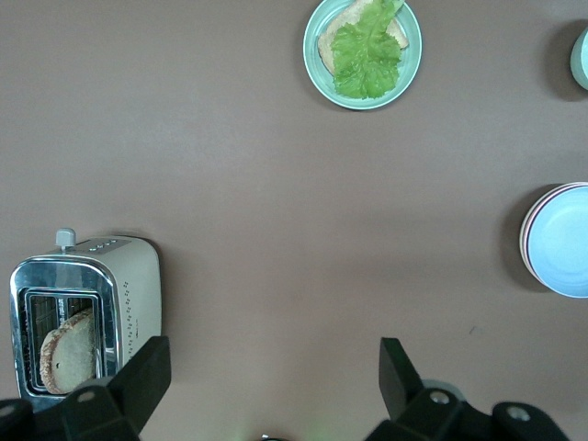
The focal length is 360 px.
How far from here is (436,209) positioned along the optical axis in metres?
0.662

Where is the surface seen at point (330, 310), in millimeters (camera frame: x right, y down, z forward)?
(65, 167, 688)

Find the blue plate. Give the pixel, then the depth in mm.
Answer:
[562, 241], 655 mm

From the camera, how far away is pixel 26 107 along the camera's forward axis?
63.0cm

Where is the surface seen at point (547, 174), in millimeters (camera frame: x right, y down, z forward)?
(464, -93, 654)

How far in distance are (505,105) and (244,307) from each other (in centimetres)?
60.8

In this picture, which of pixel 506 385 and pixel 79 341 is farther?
pixel 506 385

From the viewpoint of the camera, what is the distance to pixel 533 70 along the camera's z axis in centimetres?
62.8

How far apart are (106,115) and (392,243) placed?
0.573m

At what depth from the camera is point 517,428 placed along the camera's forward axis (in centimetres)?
9.0

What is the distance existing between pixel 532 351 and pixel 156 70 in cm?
89.2

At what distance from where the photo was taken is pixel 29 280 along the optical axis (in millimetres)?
498

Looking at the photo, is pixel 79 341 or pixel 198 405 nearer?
pixel 79 341

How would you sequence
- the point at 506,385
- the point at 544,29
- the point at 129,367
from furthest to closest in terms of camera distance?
1. the point at 506,385
2. the point at 544,29
3. the point at 129,367

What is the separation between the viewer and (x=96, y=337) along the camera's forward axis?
0.513 meters

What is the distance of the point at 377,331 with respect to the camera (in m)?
0.695

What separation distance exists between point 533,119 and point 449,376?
1.688ft

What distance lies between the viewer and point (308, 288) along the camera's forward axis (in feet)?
2.236
